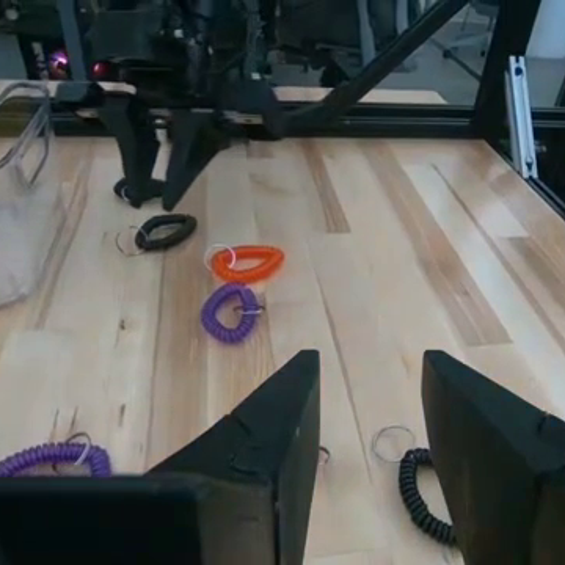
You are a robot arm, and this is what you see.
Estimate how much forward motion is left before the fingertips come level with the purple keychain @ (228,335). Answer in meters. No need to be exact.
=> about 0.23 m
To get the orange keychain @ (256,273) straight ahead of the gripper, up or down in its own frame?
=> down
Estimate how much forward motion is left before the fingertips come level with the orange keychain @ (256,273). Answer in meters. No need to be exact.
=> about 0.30 m
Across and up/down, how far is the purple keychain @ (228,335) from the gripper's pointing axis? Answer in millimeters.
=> 82 mm left; 99 mm down
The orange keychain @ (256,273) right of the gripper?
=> no
